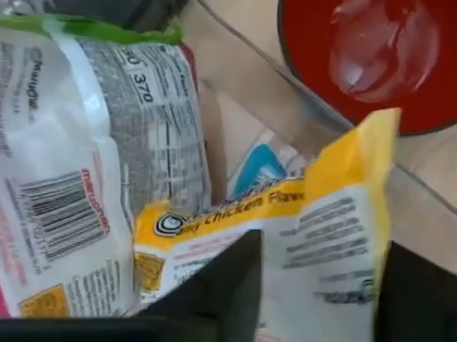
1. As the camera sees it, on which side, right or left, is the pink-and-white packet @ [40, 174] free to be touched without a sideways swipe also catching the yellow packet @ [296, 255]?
left
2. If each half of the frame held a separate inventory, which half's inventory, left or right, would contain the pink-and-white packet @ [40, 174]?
left
